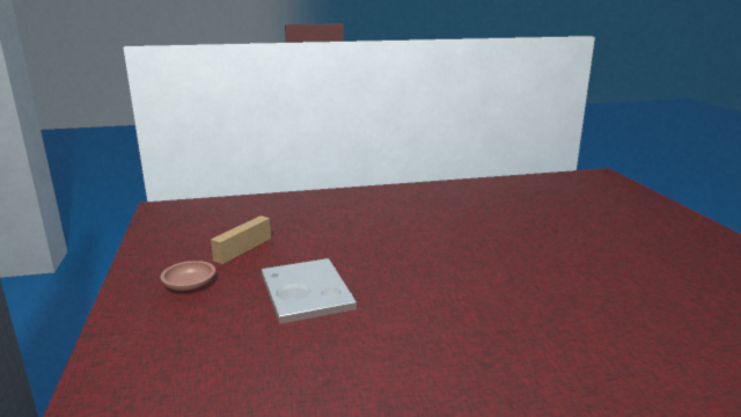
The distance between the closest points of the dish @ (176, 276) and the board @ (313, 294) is 6 centimetres.
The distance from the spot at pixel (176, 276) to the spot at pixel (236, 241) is 10 centimetres.
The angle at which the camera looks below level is 22°.
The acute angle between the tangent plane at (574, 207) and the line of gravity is 90°.
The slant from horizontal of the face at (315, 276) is 0°.
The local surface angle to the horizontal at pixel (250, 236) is 90°.
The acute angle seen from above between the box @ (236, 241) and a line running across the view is 58°.
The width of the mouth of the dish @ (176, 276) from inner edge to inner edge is 6 centimetres.
